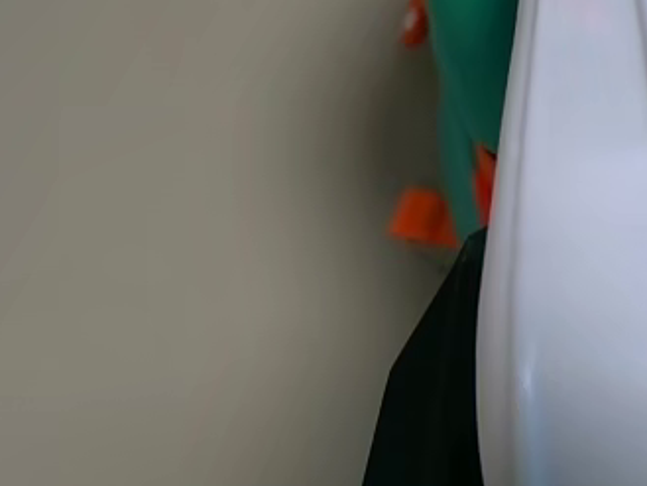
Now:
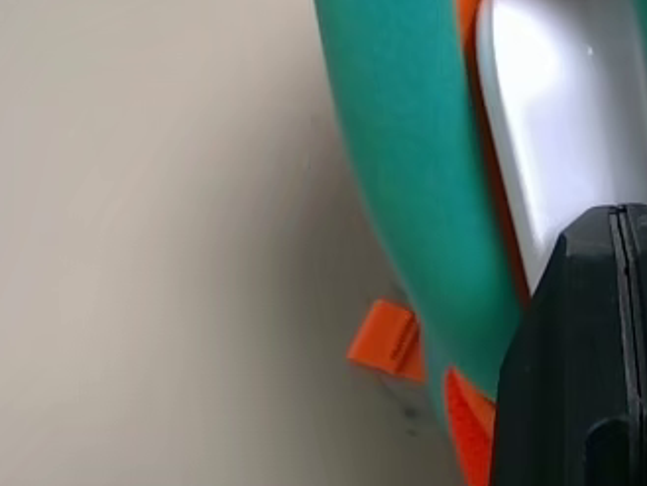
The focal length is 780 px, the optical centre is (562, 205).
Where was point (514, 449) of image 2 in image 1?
on the gripper
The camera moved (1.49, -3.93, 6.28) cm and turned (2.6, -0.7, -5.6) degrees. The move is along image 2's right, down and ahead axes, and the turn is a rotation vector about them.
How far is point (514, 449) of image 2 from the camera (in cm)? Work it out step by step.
Match in image 1: it moves with the camera, so can't triangulate
Estimated depth ≈ 7.5 cm
